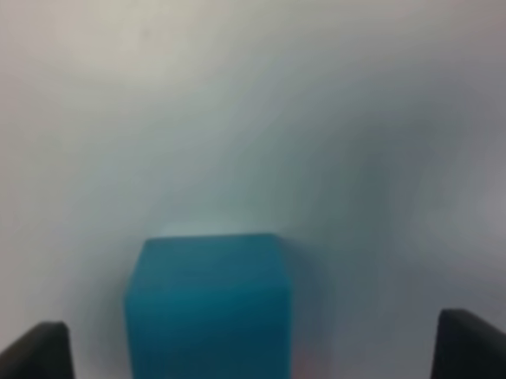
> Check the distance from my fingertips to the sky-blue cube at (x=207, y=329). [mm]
8
